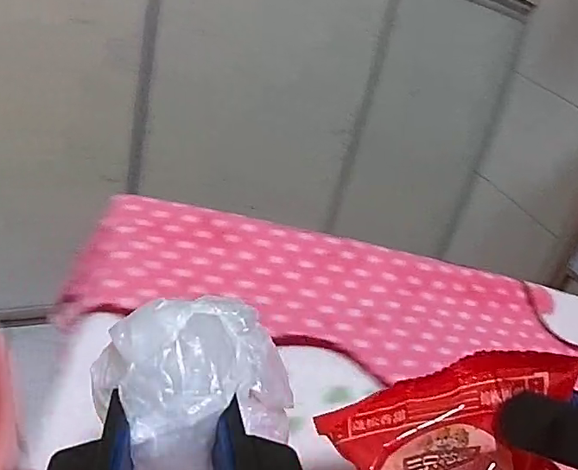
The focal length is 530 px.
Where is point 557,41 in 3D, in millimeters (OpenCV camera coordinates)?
(562, -390, 937)

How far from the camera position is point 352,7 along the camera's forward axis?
31.14 inches

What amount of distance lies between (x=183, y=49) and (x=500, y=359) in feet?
2.182

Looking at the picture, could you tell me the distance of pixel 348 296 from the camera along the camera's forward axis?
0.371 metres

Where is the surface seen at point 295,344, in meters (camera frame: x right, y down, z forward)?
(0.005, 0.066, 0.319)

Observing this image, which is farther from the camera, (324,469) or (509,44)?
(509,44)

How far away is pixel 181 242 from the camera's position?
364mm

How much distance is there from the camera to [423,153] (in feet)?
3.446

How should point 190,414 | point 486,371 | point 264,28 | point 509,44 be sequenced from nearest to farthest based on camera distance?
point 190,414 < point 486,371 < point 264,28 < point 509,44

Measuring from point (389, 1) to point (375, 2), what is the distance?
0.095ft

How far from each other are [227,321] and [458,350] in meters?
0.270

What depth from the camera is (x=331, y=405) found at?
0.286 meters

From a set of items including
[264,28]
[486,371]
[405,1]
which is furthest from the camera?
[405,1]

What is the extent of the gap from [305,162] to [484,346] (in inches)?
23.65

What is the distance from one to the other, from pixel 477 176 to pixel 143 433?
117.2 centimetres

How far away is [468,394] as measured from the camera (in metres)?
0.146

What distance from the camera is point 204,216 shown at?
0.391 meters

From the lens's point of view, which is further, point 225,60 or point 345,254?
point 225,60

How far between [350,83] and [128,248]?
2.069ft

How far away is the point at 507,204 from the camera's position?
1.106 m

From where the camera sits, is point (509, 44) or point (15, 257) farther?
point (509, 44)

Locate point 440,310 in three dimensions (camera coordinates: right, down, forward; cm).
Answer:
(11.6, 5.5, 39.0)

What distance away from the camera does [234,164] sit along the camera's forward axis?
856mm
